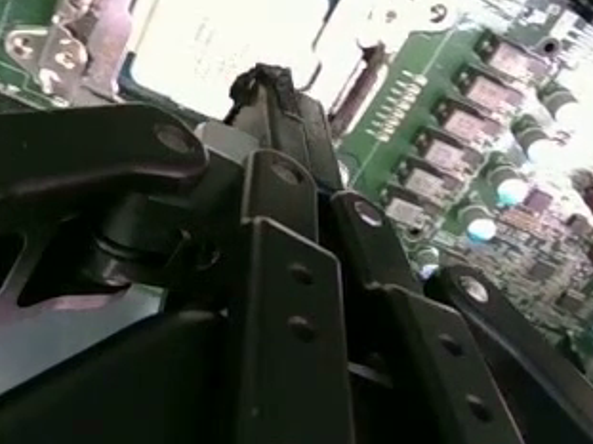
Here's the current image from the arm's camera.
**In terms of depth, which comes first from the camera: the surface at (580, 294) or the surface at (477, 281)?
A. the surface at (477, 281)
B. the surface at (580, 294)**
A

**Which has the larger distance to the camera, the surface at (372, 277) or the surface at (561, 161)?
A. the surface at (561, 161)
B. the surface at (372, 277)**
A

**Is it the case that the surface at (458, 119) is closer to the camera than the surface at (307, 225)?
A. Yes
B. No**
B

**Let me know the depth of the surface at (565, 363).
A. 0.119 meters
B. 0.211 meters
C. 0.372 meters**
A

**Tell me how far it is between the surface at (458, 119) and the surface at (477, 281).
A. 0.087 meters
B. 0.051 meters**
A

